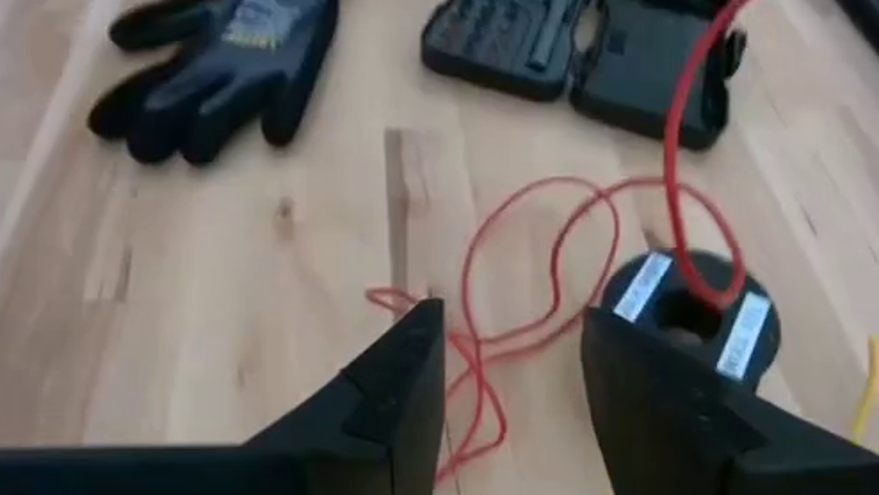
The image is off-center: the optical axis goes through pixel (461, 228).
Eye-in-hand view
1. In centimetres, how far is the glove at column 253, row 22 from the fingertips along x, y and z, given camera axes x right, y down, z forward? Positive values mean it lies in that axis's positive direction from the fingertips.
-13.4, -14.0, 22.9
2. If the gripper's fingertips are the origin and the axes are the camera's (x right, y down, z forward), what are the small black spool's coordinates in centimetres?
6.5, 1.0, 12.7
